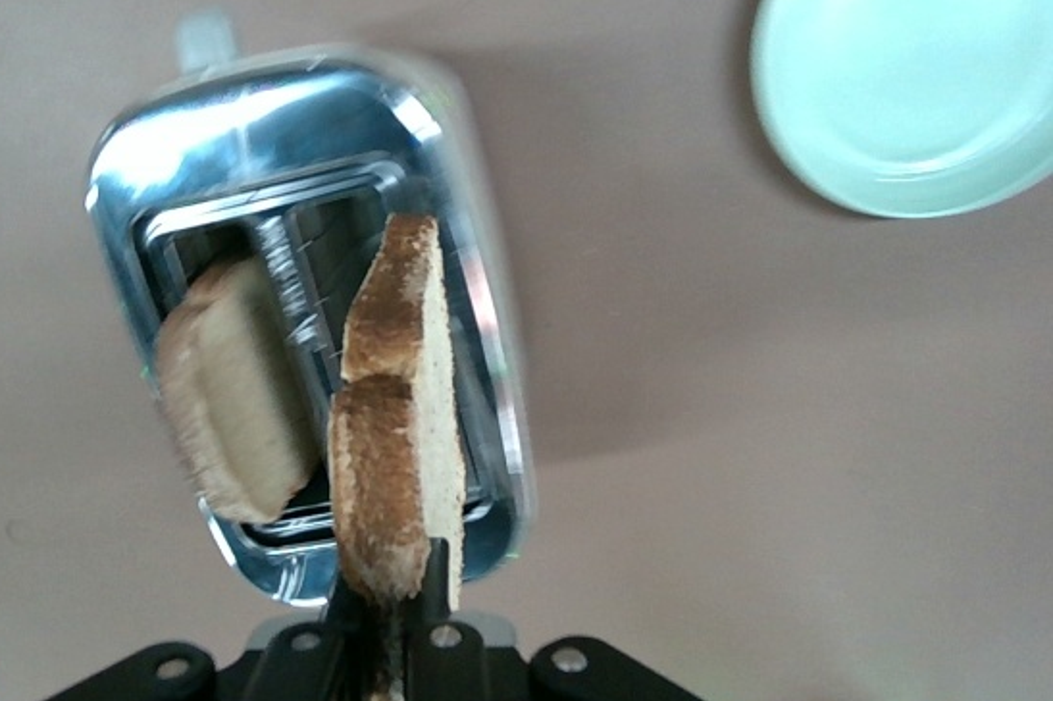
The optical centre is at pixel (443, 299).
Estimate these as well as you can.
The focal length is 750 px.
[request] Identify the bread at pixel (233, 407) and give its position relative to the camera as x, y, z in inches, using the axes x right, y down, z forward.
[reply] (-3.2, 1.7, 11.5)
